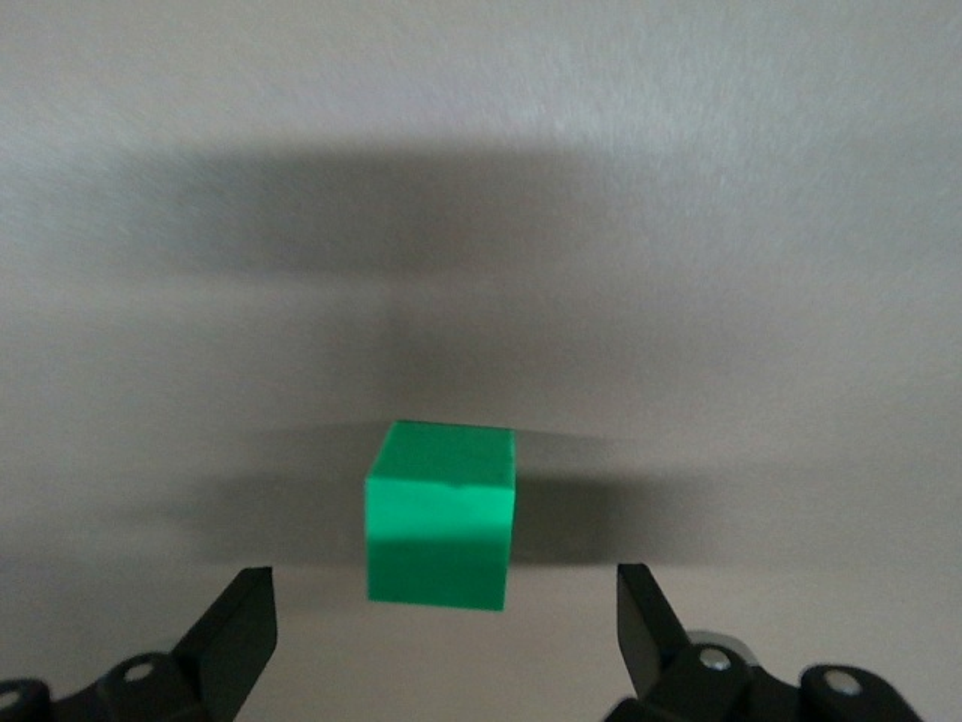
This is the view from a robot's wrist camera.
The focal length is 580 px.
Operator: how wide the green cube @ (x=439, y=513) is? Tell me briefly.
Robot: For the green cube @ (x=439, y=513), the width is 3.6 cm.
